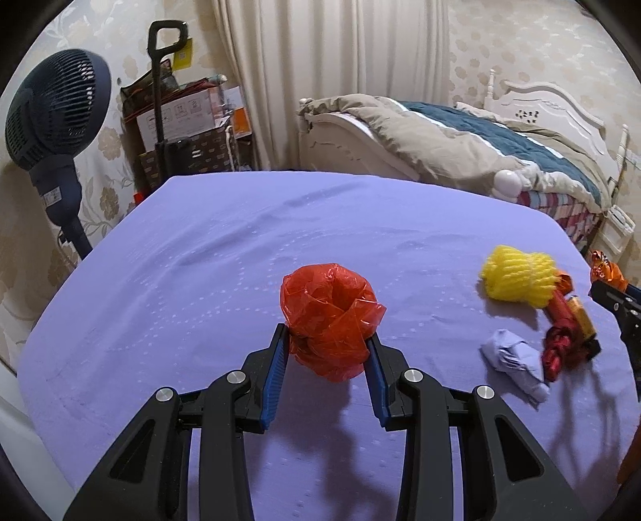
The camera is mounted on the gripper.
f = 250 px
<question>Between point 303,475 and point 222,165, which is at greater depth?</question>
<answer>Point 222,165</answer>
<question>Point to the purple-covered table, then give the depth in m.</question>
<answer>224,256, 0.238 m</answer>
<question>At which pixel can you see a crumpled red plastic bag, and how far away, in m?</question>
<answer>331,316, 0.095 m</answer>
